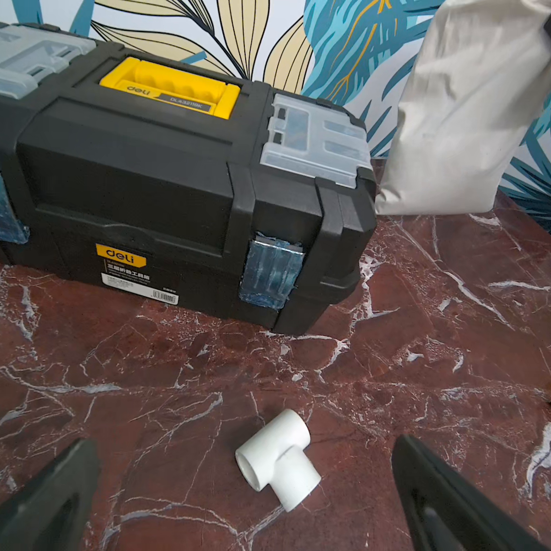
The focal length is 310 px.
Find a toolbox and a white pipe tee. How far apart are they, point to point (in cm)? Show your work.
Toolbox: pixel (130, 171), depth ≈ 23.3 cm
White pipe tee: pixel (273, 462), depth ≈ 25.5 cm
Offset across the image ≈ 24.4 cm
Depth offset = 25.5 − 23.3 = 2.2 cm
Distance = √(offset across the image² + depth offset²) = √(24.4² + 2.2²) = 24.5 cm
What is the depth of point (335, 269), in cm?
26.8
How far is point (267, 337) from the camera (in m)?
0.362
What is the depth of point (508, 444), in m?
0.337
